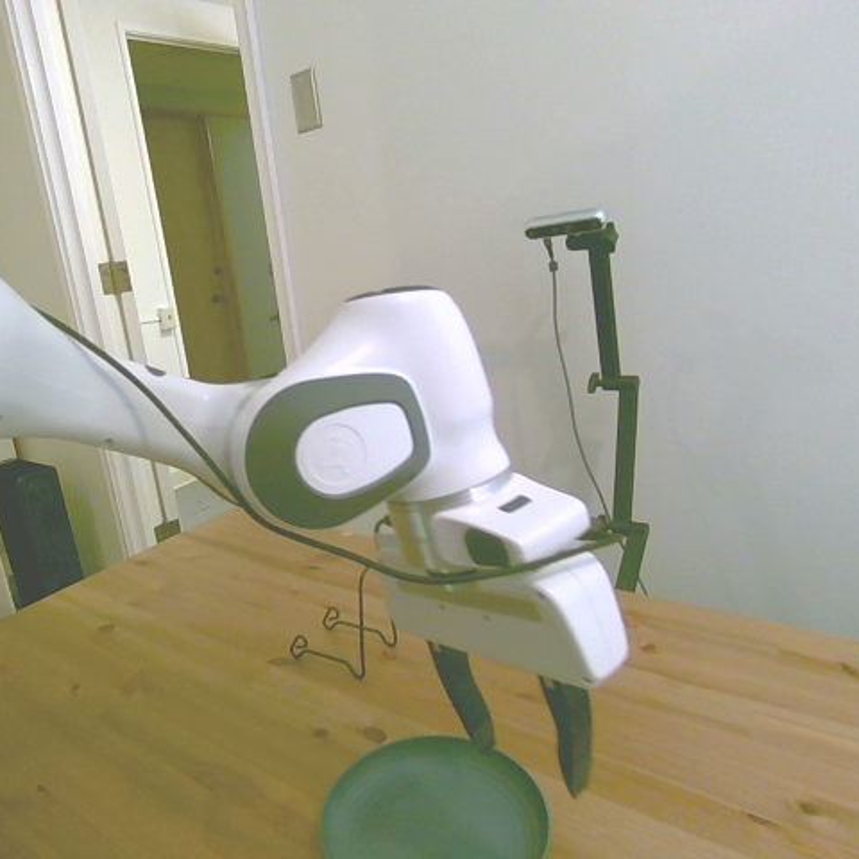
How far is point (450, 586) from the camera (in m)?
0.484
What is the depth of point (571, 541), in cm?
40.7
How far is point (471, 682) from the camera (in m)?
0.528
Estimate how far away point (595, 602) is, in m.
0.400
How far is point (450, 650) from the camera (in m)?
0.518
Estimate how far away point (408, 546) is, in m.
0.458
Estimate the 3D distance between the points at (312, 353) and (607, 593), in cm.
22.2
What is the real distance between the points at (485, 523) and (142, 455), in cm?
23.2
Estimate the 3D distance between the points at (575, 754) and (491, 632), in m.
0.092
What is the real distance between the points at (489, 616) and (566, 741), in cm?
9.1
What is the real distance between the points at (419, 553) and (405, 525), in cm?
2.0
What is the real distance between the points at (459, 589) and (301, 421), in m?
0.182
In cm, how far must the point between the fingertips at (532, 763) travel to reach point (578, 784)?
4.9
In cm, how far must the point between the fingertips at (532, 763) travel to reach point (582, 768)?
5.3
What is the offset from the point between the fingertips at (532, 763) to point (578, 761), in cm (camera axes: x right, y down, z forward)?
1.7, -2.4, -4.9
